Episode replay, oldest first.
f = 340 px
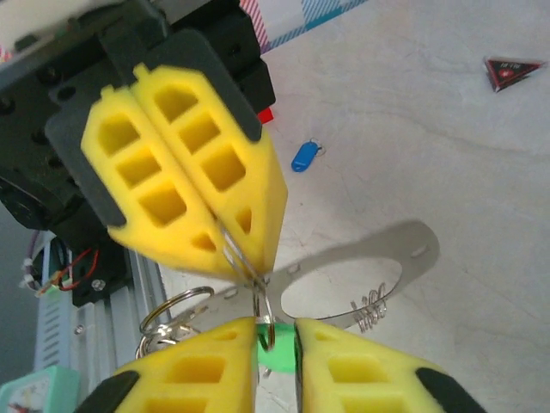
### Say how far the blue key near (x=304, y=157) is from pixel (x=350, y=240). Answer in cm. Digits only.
13.2

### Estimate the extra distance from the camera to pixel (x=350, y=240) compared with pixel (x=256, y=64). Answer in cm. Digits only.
18.7

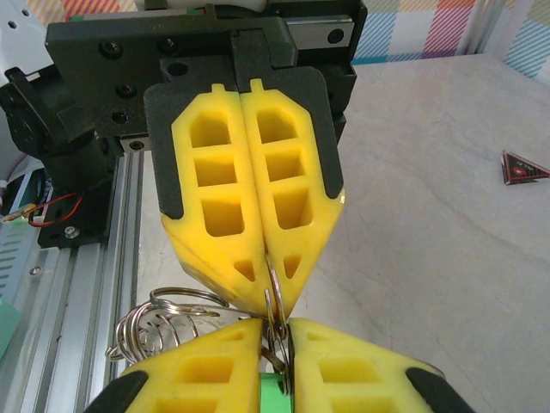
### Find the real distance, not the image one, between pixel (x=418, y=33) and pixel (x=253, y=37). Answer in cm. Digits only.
76.6

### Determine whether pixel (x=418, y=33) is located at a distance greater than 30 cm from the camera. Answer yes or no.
Yes

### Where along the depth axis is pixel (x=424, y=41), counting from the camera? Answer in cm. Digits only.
73.7

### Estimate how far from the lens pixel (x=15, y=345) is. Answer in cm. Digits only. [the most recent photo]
28.2

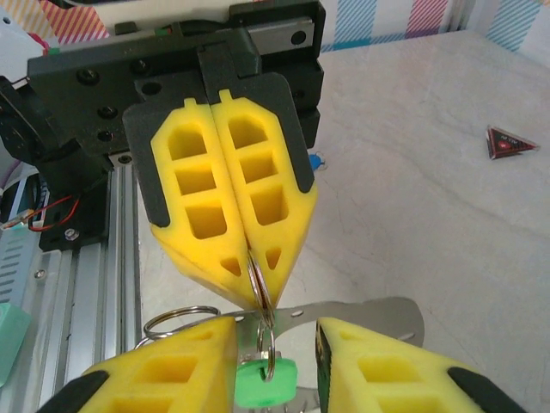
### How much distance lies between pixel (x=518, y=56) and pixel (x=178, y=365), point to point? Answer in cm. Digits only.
80.1

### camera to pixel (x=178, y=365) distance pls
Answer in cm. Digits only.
7.1

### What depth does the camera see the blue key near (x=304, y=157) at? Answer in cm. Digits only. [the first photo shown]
41.8

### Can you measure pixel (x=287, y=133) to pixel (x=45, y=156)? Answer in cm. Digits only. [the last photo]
34.3

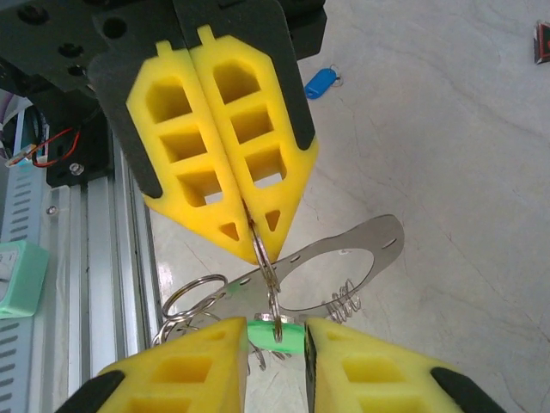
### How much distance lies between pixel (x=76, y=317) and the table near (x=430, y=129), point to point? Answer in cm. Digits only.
38.0

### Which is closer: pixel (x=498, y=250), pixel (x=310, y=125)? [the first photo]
pixel (x=498, y=250)

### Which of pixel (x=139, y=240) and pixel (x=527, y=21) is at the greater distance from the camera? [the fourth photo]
pixel (x=527, y=21)

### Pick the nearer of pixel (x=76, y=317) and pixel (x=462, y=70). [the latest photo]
pixel (x=76, y=317)

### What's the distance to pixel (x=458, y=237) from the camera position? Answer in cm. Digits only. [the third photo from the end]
36.6

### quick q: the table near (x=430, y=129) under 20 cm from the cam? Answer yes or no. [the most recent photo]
No

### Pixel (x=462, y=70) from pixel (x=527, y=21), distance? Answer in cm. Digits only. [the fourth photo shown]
12.1

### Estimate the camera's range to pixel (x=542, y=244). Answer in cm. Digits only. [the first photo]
27.8

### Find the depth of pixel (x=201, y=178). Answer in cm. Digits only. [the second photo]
9.5

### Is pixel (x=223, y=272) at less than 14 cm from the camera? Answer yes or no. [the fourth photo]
No

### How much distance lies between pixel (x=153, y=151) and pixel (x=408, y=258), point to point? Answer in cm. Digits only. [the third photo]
30.7

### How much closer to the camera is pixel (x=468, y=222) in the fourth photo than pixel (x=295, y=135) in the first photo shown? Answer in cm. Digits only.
16.6

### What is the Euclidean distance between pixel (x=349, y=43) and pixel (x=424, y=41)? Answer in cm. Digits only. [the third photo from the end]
74.6

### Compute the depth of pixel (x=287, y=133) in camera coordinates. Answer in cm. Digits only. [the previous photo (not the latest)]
10.4

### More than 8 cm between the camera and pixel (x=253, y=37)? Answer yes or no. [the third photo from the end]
Yes

